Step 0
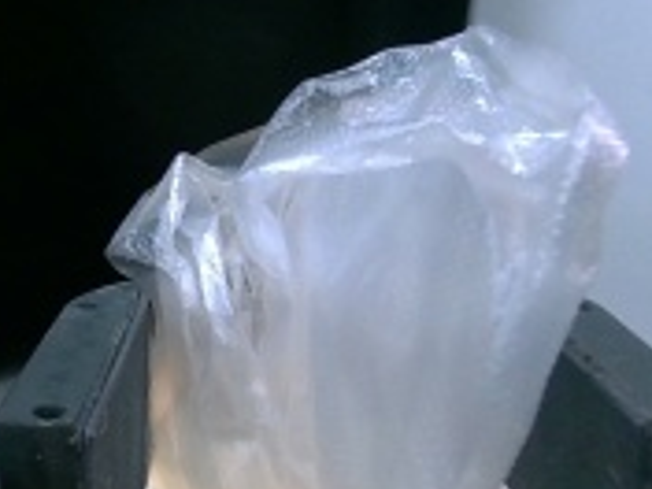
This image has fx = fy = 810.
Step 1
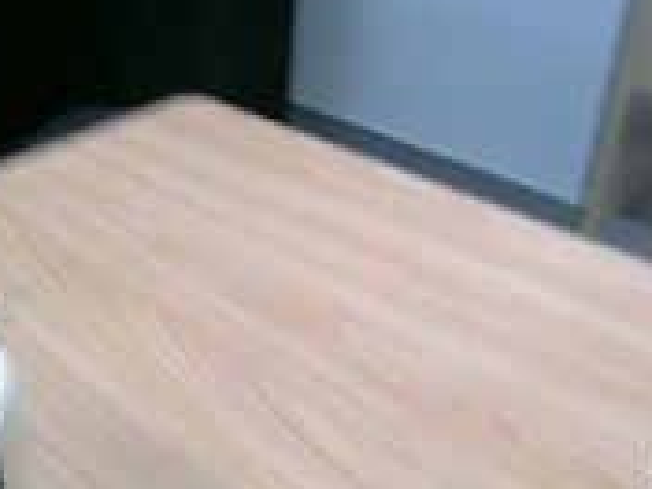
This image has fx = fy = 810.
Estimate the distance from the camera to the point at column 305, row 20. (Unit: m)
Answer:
1.900 m.
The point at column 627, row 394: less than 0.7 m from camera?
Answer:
Yes.
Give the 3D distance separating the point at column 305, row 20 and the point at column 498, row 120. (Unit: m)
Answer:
0.517 m.
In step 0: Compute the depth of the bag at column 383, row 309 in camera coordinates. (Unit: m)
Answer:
0.086 m.
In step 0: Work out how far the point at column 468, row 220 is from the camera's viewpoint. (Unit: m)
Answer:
0.084 m.
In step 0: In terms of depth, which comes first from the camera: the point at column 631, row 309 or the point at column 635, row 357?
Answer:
The point at column 635, row 357.
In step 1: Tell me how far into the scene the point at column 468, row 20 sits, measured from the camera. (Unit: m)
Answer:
1.653 m.
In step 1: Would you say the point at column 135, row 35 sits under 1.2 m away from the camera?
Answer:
No.
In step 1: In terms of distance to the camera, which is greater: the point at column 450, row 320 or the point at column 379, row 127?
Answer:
The point at column 379, row 127.
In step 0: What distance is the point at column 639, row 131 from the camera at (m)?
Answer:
1.606 m.
